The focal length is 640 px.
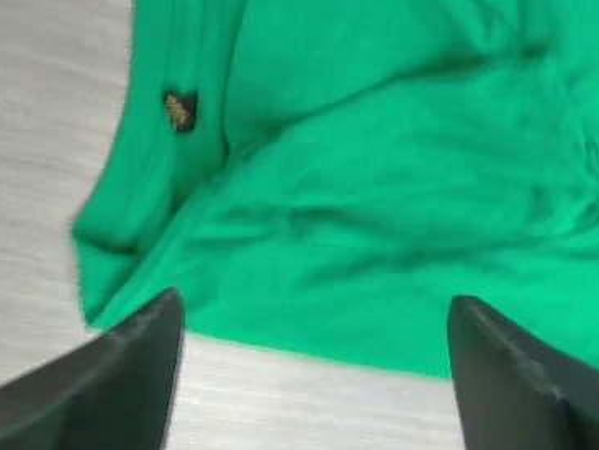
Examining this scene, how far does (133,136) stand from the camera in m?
0.267

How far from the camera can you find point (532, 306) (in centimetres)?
34.1

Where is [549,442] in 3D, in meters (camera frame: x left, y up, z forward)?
(-0.034, -0.030, 0.085)

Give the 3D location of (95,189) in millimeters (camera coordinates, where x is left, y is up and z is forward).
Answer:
(84, 15, 270)

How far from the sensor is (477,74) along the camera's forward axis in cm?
29.2

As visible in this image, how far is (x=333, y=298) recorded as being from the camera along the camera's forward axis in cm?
30.9

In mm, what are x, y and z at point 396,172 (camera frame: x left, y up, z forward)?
(-45, 24, 296)

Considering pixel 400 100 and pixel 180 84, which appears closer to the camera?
pixel 180 84

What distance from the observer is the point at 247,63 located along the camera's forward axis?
0.266m

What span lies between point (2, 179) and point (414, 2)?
0.186 m

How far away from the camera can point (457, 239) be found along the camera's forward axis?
31.7 cm

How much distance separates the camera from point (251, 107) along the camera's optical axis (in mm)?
272

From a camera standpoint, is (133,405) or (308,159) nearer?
(133,405)

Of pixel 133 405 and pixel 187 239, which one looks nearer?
pixel 133 405

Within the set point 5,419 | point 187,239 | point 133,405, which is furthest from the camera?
point 187,239

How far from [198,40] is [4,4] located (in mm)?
72

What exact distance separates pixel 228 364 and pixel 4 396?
0.740ft

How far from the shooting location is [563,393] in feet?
0.276

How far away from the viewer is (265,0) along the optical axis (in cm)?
26.1

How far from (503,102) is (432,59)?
4.2cm

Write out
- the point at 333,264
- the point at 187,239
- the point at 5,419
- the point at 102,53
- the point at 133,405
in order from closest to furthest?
the point at 5,419, the point at 133,405, the point at 102,53, the point at 187,239, the point at 333,264

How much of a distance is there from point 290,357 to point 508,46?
0.180 m

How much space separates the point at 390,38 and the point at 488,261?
12.4 centimetres
